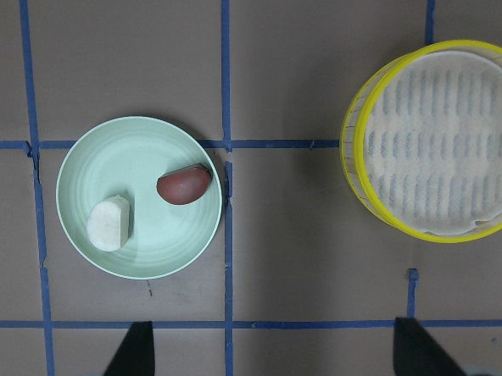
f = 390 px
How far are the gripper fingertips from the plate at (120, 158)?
~0.375 metres

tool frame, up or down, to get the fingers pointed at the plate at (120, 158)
up

